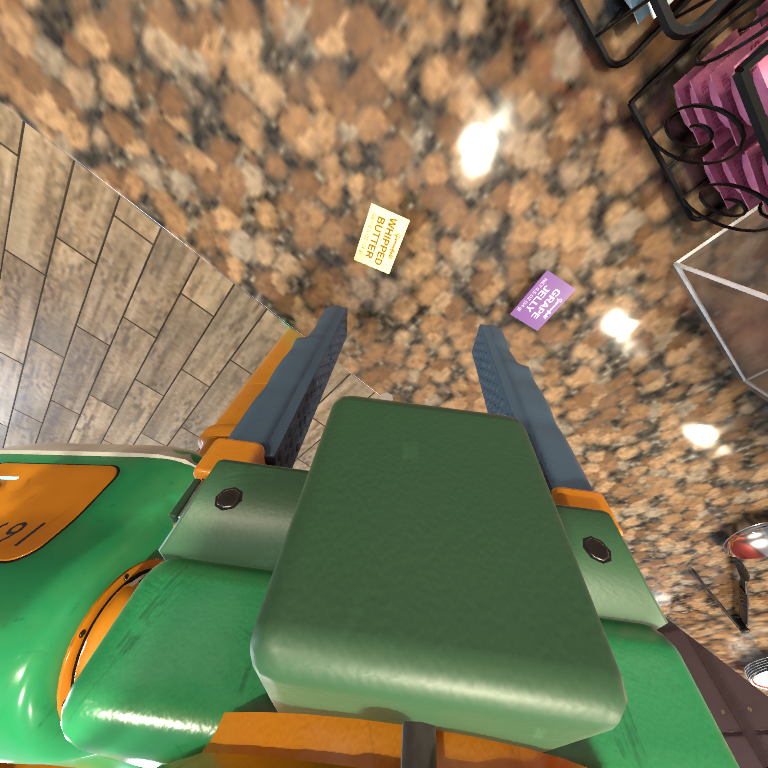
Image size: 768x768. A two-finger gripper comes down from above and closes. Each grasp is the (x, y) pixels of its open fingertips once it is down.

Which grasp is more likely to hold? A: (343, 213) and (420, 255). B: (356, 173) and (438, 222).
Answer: A

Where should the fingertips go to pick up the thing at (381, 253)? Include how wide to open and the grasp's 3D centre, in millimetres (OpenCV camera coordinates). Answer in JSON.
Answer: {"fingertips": [[352, 225], [409, 250]], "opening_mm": 58, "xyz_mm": [-2, -138, 299]}

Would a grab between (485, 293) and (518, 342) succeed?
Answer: No

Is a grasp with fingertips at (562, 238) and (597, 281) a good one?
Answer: No

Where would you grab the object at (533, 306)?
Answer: [[515, 283], [559, 311]]

